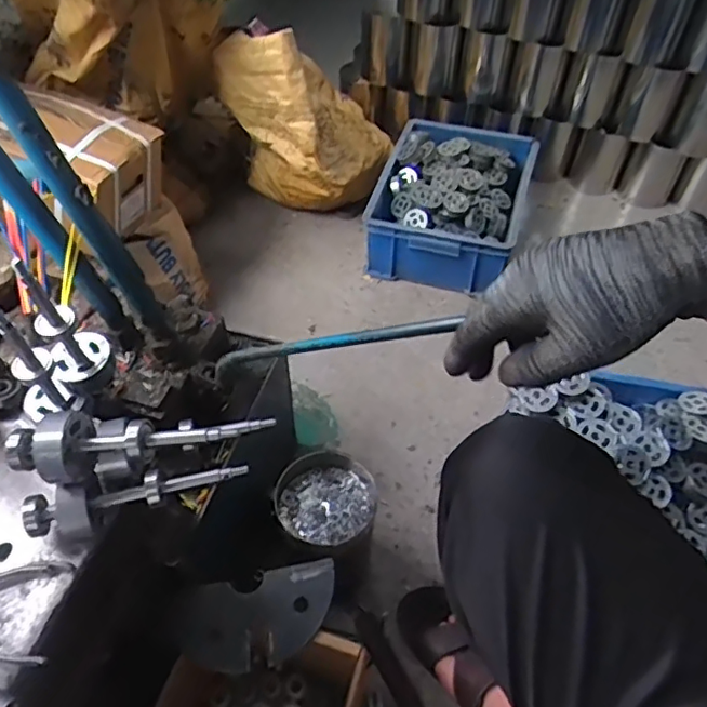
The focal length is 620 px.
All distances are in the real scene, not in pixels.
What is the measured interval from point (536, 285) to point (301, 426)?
76.5 cm

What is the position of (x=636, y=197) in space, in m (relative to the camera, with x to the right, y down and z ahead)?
(0.676, -0.374, 1.479)

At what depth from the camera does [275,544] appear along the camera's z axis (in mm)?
833

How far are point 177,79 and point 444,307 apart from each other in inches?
27.09

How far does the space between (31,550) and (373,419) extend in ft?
2.253

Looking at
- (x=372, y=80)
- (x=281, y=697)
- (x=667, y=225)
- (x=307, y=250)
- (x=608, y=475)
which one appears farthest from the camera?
(x=372, y=80)

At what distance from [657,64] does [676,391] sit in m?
0.765

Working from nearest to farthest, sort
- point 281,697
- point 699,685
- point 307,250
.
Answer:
point 699,685, point 281,697, point 307,250

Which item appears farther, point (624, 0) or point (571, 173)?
point (571, 173)

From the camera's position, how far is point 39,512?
0.465 m

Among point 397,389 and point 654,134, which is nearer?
point 397,389

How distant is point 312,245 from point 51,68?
1.995 feet

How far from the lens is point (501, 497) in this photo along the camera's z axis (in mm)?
435

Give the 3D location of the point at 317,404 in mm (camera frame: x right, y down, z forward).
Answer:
(-66, 94, 1134)

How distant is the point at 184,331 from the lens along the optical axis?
0.727m

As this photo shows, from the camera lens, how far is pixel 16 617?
17.65 inches

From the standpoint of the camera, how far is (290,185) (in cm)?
136.6

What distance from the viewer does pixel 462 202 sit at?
49.73 inches

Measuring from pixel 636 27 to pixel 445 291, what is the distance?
0.650 m

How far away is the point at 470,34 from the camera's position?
1.404 m

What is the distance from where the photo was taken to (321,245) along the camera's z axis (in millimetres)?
1405

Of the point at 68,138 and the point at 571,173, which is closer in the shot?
the point at 68,138

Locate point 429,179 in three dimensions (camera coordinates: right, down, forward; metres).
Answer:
(0.161, -0.366, 1.303)
